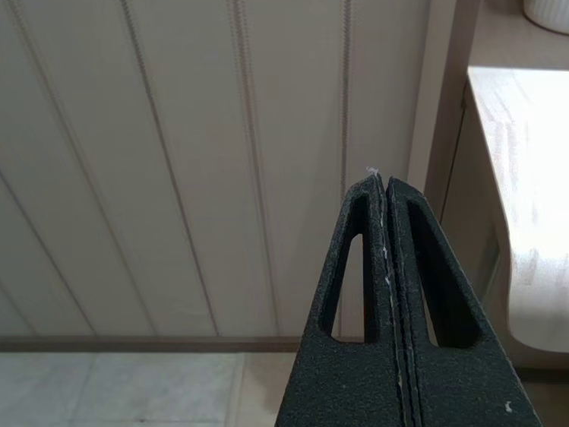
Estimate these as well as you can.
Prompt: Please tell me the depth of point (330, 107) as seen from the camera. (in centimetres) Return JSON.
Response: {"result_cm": 44.4}

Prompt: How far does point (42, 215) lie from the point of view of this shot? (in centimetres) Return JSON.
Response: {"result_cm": 57.4}

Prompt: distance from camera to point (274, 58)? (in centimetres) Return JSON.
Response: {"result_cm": 41.4}

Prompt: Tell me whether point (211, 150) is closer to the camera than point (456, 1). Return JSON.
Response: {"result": false}

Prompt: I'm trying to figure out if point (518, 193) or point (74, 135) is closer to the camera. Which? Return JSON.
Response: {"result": "point (518, 193)"}

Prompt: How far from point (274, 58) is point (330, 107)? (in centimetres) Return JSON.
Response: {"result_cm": 6.6}

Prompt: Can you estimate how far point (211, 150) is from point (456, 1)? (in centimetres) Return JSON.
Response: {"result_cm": 26.1}

